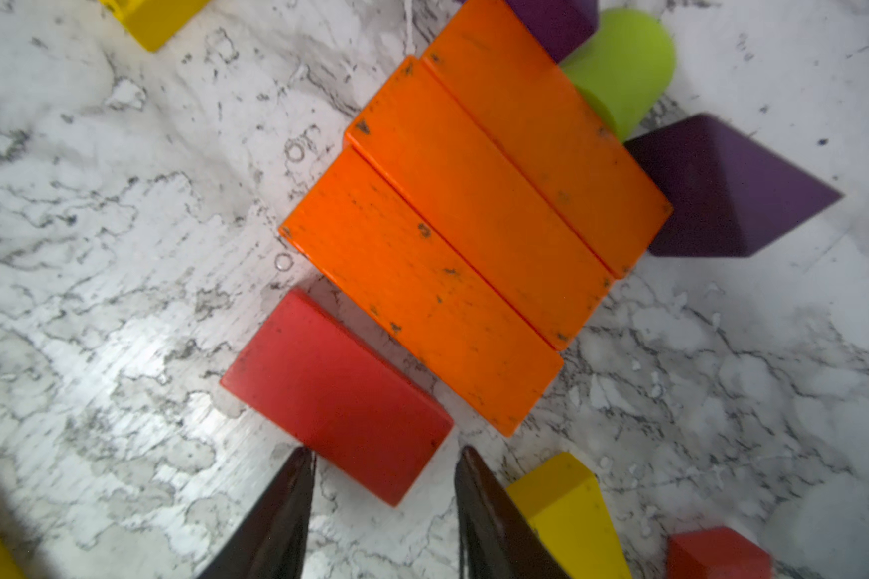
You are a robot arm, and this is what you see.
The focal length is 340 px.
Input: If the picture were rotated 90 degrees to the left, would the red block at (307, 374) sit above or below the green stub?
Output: Below
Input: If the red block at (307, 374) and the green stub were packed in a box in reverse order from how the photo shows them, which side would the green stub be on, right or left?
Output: Left
